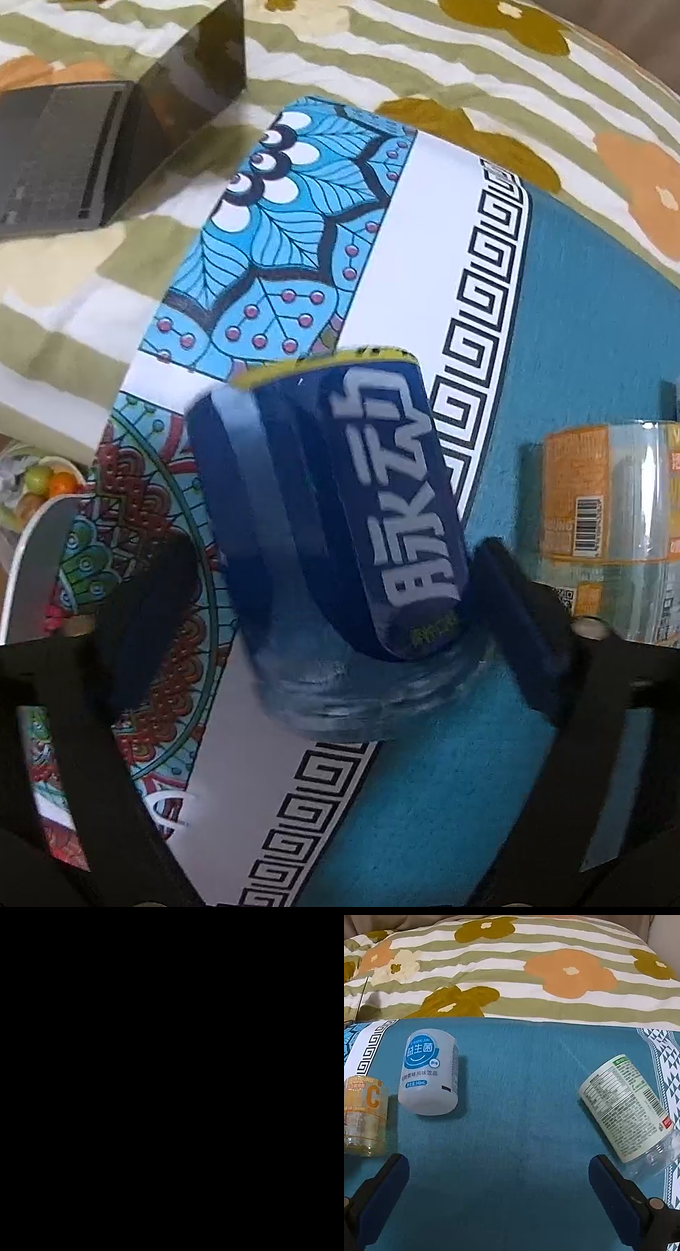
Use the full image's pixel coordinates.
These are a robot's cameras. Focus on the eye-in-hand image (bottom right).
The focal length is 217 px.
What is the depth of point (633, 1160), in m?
0.154
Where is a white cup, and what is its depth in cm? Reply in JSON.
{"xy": [429, 1074], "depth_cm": 18.8}
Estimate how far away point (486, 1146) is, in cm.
21.4
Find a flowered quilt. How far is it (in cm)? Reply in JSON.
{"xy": [496, 972], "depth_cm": 60.1}
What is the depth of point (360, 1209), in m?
0.062
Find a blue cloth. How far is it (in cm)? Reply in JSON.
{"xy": [514, 1074], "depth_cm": 24.2}
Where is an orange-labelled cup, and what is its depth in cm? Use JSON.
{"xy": [364, 1116], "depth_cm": 18.9}
